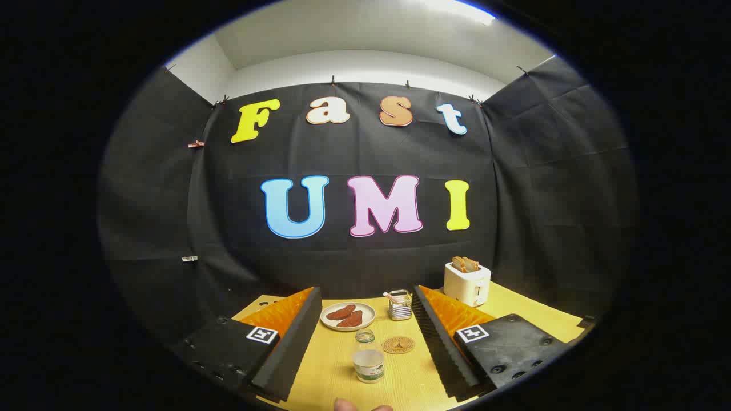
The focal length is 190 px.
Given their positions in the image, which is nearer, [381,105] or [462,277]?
[462,277]

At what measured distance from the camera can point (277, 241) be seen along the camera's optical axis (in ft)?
2.388

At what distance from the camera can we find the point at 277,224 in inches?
28.58

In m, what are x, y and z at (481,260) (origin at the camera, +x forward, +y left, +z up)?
(0.921, -0.641, -0.317)

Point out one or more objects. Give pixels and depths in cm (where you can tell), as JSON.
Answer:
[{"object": "small cup", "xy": [365, 335]}, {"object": "holder", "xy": [401, 308], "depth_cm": 51.9}, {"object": "plate", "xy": [348, 315], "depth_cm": 57.8}, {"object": "bottle", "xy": [368, 365]}, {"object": "toaster", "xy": [467, 282], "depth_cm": 52.5}, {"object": "coaster", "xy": [398, 345], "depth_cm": 37.7}]

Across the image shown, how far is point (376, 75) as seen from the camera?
0.929m

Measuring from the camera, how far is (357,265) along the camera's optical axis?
0.775 m

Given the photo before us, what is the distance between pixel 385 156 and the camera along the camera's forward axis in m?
0.844

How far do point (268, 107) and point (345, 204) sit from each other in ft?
2.633

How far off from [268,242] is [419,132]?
0.976 m

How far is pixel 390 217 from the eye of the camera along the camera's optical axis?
813mm

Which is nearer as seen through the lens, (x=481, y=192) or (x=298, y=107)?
(x=298, y=107)

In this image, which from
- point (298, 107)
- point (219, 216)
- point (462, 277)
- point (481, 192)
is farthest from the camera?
point (481, 192)

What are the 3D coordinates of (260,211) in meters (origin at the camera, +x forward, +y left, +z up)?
(0.723, 0.489, 0.008)

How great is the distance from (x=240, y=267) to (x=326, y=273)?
17.08 inches

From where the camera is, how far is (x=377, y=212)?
80.4cm

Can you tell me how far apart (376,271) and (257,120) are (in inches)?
42.36

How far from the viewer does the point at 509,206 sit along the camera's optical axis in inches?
35.73
